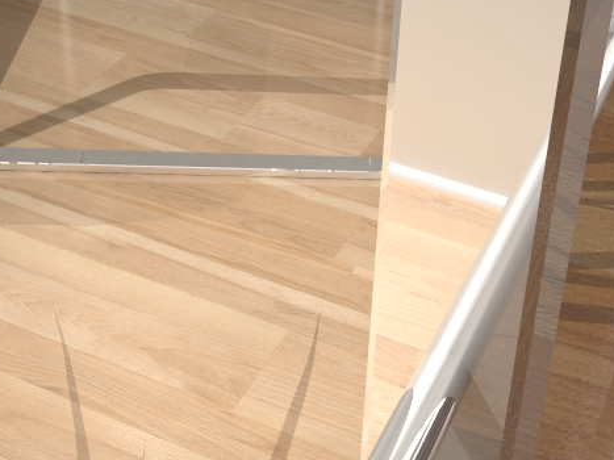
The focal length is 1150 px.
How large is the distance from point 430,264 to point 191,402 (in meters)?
0.78

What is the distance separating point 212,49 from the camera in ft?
4.51

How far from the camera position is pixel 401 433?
20 cm

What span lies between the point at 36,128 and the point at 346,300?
407mm

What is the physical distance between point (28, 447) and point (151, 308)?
16 centimetres

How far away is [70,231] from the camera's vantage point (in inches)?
44.2

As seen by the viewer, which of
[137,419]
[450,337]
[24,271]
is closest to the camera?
[450,337]

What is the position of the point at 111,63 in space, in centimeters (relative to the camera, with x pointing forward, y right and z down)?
(135, -23, -19)

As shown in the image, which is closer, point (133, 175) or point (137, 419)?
point (137, 419)

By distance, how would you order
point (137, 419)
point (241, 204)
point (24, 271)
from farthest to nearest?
point (241, 204) > point (24, 271) > point (137, 419)

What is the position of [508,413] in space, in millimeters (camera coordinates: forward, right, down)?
(216, 36, 32)

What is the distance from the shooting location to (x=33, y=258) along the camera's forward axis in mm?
1093

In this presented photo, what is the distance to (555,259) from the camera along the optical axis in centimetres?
21

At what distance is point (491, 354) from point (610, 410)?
171mm

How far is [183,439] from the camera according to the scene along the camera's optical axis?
37.1 inches

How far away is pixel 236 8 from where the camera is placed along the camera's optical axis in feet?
4.76

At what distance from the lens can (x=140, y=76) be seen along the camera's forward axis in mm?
1326

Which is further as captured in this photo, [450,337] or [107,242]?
[107,242]

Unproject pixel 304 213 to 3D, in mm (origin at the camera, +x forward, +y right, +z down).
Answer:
(1146, -2, -17)

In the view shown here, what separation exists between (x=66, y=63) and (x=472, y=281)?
120 centimetres

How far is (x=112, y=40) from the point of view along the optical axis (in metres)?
1.39

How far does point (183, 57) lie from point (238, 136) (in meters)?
0.17

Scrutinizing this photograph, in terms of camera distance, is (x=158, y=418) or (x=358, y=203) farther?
(x=358, y=203)
